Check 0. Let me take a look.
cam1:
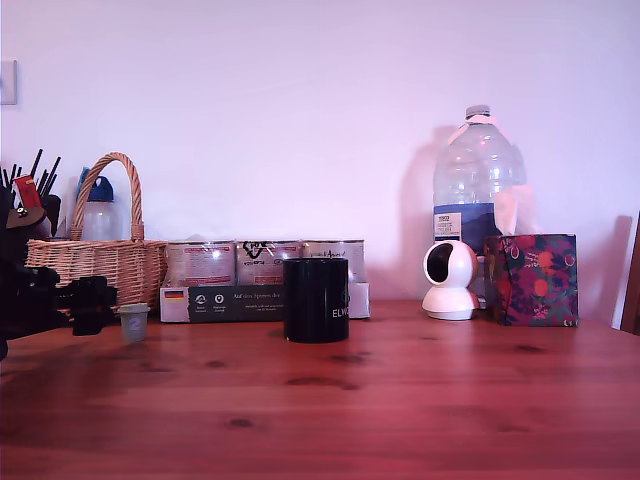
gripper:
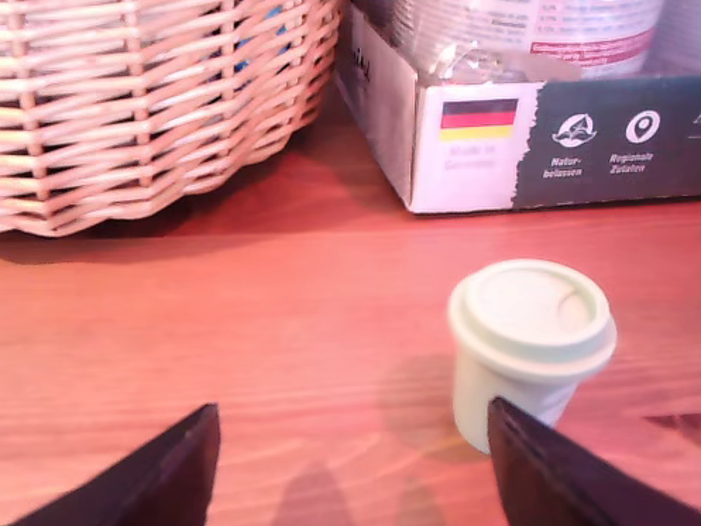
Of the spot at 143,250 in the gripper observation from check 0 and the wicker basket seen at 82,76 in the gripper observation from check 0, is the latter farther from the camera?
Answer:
no
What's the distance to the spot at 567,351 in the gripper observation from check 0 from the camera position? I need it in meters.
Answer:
about 0.133 meters
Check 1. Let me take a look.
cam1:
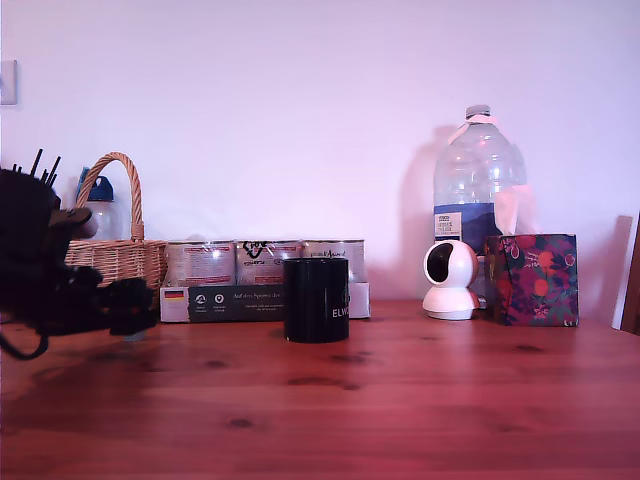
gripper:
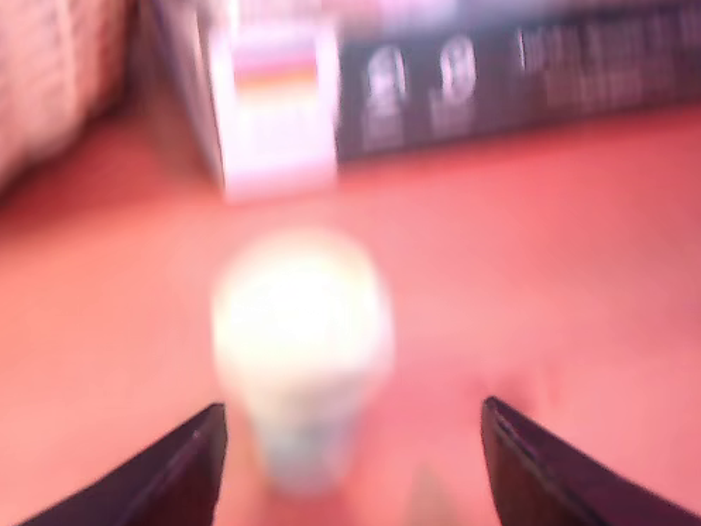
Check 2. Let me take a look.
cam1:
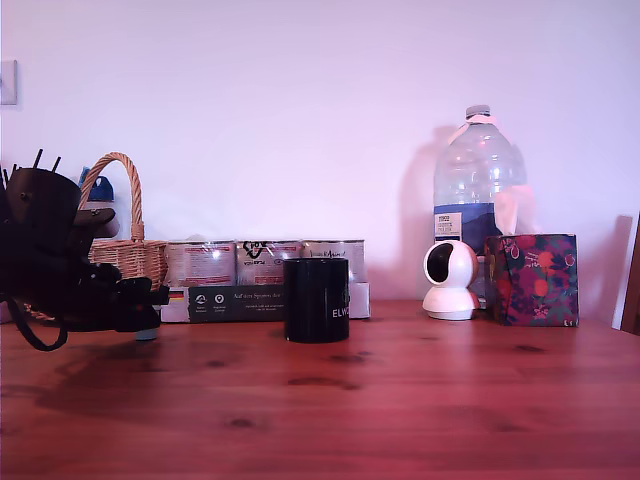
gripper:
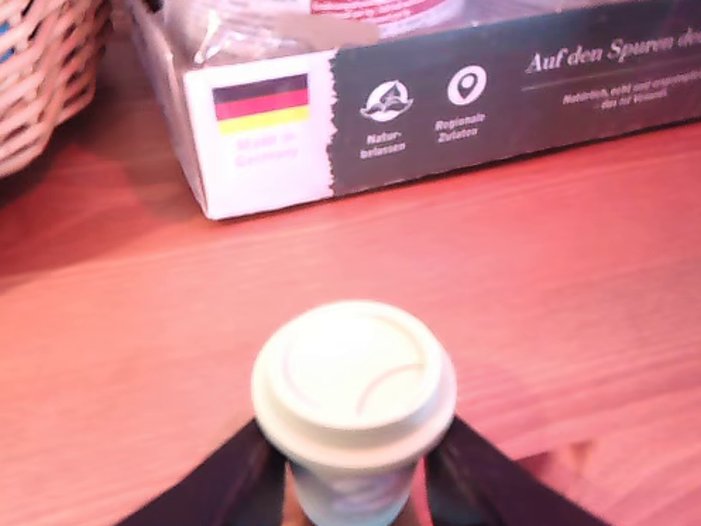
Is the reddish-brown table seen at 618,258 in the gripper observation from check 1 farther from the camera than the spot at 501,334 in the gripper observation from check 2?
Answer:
yes
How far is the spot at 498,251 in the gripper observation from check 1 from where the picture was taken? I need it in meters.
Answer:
about 0.205 meters
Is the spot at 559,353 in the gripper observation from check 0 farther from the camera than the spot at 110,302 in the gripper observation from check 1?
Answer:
no
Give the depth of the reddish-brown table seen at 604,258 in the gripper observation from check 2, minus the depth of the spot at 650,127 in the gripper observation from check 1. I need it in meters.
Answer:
-0.068 meters
